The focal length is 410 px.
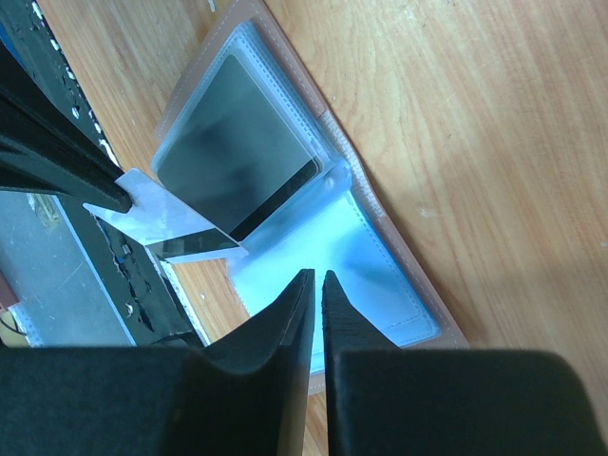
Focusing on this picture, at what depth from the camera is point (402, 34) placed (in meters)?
0.12

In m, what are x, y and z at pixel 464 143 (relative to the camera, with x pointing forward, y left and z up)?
(0.121, -0.049, 0.026)

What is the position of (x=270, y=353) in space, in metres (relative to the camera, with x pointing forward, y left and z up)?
(0.074, 0.006, -0.023)

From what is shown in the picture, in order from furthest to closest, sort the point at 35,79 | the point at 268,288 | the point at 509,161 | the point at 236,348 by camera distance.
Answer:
the point at 35,79, the point at 268,288, the point at 509,161, the point at 236,348

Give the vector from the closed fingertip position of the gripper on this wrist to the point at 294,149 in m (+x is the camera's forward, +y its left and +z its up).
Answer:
(0.001, 0.008, 0.047)

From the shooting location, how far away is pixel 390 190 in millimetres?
144

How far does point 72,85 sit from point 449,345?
0.903ft

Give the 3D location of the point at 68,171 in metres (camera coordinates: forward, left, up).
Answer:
(0.152, 0.084, 0.020)

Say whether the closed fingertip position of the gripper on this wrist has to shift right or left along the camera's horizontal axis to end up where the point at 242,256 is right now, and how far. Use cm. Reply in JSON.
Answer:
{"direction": "left", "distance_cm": 3.3}

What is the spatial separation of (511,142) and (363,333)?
71mm

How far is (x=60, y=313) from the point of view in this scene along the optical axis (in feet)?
1.58

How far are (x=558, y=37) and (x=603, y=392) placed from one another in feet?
0.34

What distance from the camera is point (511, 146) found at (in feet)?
0.37

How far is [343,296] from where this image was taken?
113mm

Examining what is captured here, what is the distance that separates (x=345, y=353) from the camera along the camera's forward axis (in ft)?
0.11

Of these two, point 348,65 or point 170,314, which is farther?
point 170,314

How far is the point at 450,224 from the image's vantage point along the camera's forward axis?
0.13 metres

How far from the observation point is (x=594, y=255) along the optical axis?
0.353 ft

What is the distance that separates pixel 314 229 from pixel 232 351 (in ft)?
0.30

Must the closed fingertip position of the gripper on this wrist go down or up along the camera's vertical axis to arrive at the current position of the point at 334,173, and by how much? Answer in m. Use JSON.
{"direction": "up", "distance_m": 0.039}

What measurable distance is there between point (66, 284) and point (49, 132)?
13.02 inches

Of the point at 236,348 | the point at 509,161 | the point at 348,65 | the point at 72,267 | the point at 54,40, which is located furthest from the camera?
the point at 72,267

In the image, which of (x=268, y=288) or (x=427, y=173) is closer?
(x=427, y=173)

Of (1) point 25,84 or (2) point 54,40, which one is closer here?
(1) point 25,84

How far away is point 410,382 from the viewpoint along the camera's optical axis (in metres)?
0.03

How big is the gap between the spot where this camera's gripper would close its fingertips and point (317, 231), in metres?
0.02

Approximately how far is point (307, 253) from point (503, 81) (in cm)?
9.6
